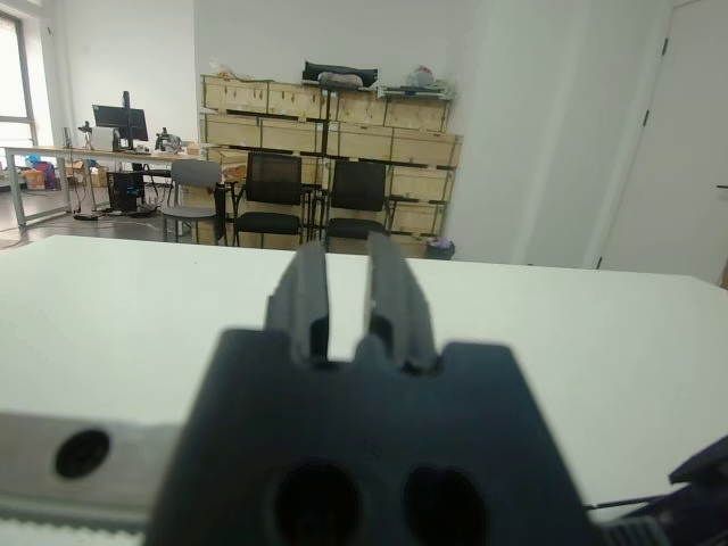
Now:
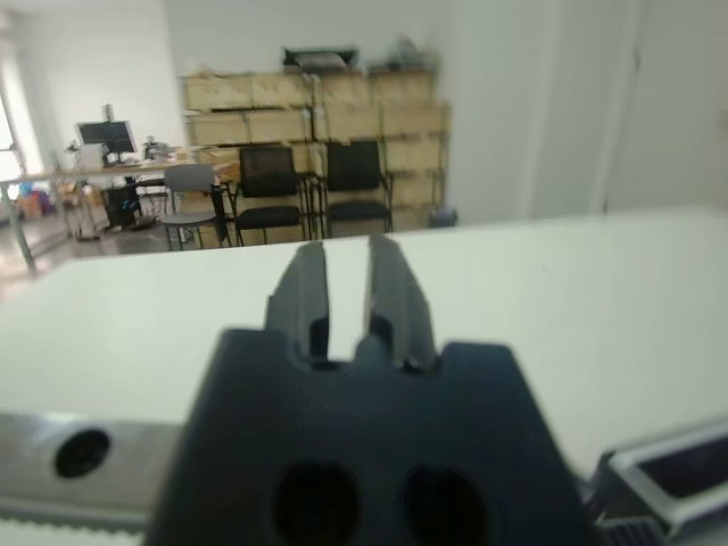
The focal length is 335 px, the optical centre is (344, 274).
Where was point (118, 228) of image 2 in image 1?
[118, 212]
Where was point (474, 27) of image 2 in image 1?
[492, 69]
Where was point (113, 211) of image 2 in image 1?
[116, 194]
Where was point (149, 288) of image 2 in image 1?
[127, 276]
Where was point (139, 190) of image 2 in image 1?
[146, 178]
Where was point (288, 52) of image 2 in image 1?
[308, 64]
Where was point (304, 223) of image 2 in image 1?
[303, 234]
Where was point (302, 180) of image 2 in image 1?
[306, 191]
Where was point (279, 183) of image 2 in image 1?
[284, 191]
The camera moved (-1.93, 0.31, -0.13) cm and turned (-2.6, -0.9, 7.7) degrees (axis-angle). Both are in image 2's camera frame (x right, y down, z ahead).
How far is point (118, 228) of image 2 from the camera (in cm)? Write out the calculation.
In image 1: (118, 212)
Lens distortion: small
With the camera's turn undone = (118, 212) rotated by (2.6, 0.9, -7.7) degrees = (117, 227)
Parallax in x = 117 − 118 = -1 px, too small to triangulate
Estimated depth ≈ 379.5 cm
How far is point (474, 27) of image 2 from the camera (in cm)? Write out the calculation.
In image 1: (492, 69)
Lens distortion: small
With the camera's turn undone = (492, 69) rotated by (2.6, 0.9, -7.7) degrees = (472, 27)
Parallax in x = 472 − 474 = -2 px, too small to triangulate
Estimated depth ≈ 209.7 cm
